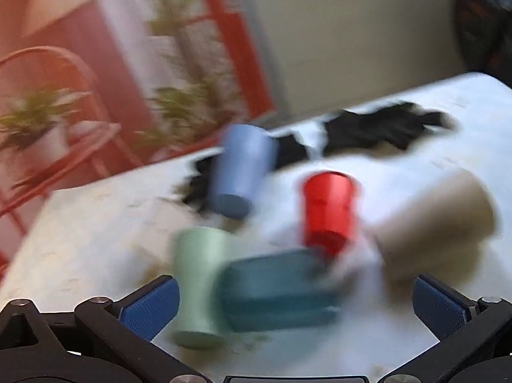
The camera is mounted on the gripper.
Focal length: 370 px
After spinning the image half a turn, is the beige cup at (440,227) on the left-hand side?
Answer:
yes
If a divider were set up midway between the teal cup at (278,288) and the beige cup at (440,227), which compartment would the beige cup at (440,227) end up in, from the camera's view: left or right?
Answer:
right
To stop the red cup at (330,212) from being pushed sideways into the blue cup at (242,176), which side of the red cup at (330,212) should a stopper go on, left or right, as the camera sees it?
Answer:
left
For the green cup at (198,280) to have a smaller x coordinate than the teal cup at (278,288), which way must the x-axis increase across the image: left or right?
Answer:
right
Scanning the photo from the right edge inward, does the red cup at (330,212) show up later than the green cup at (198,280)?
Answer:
no
